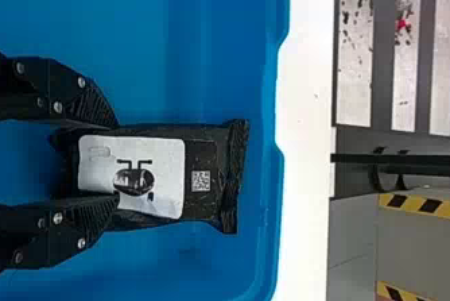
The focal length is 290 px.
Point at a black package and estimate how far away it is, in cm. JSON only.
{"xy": [169, 165], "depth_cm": 19.0}
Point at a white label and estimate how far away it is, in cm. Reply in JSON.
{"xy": [131, 165], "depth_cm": 18.3}
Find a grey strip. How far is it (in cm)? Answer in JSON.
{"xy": [429, 34], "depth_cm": 242.9}
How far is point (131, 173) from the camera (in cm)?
18.3
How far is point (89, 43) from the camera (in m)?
0.212
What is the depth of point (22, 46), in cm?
18.8
